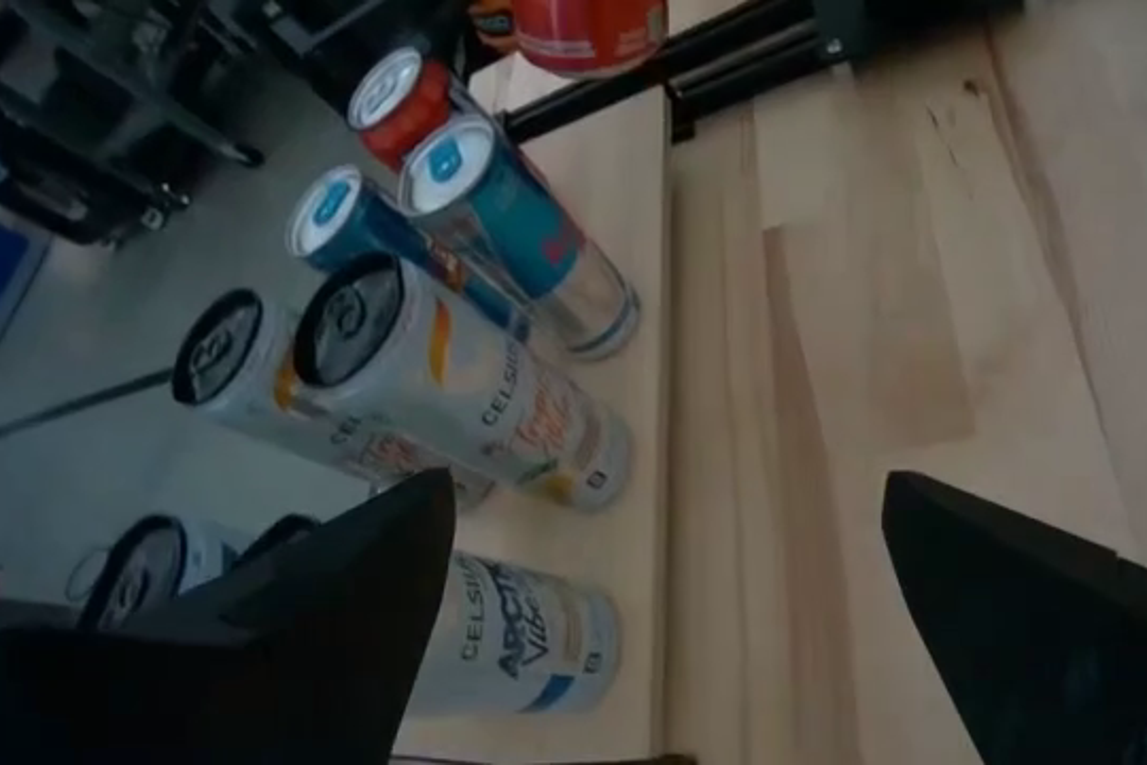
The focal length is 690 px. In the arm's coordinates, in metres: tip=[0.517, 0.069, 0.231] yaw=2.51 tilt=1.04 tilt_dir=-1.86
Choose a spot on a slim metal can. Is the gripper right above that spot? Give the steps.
Slim metal can: at (232, 381)
Where the gripper would land: (941, 717)
Gap right in the picture ≈ -0.197 m
Gap up in the picture ≈ 0.107 m
Picture right, in the arm's axes = (cos(yaw), sin(yaw)) = (cos(2.51), sin(2.51)) = (-0.807, 0.590)
Picture up, in the arm's axes = (-sin(yaw), cos(yaw)) = (-0.590, -0.807)
Move = gap right × picture right + gap up × picture up = -0.197 × (-0.807, 0.590) + 0.107 × (-0.590, -0.807) = (0.096, -0.203) m
Goal = tip + move = (0.517, 0.069) + (0.096, -0.203) = (0.613, -0.134) m
Length of the move = √(0.096² + (-0.203)²) = 0.225 m
Lined up (within 0.02 m)? 0.225 ≥ 0.02, so no
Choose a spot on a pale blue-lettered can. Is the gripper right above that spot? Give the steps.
Pale blue-lettered can: at (347, 224)
Where the gripper would land: (941, 717)
Gap right in the picture ≈ -0.177 m
Gap up in the picture ≈ 0.196 m
Picture right, in the arm's axes = (cos(yaw), sin(yaw)) = (cos(2.51), sin(2.51)) = (-0.807, 0.590)
Picture up, in the arm's axes = (-sin(yaw), cos(yaw)) = (-0.590, -0.807)
Move = gap right × picture right + gap up × picture up = -0.177 × (-0.807, 0.590) + 0.196 × (-0.590, -0.807) = (0.027, -0.263) m
Goal = tip + move = (0.517, 0.069) + (0.027, -0.263) = (0.544, -0.194) m
Length of the move = √(0.027² + (-0.263)²) = 0.264 m
Lined up (within 0.02 m)? 0.264 ≥ 0.02, so no
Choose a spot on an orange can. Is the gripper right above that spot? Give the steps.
Orange can: at (587, 39)
Where the gripper would land: (941, 717)
Gap right in the picture ≈ -0.041 m
Gap up in the picture ≈ 0.218 m
Picture right, in the arm's axes = (cos(yaw), sin(yaw)) = (cos(2.51), sin(2.51)) = (-0.807, 0.590)
Picture up, in the arm's axes = (-sin(yaw), cos(yaw)) = (-0.590, -0.807)
Move = gap right × picture right + gap up × picture up = -0.041 × (-0.807, 0.590) + 0.218 × (-0.590, -0.807) = (-0.096, -0.200) m
Goal = tip + move = (0.517, 0.069) + (-0.096, -0.200) = (0.421, -0.131) m
Length of the move = √((-0.096)² + (-0.200)²) = 0.222 m
Lined up (within 0.02 m)? 0.222 ≥ 0.02, so no
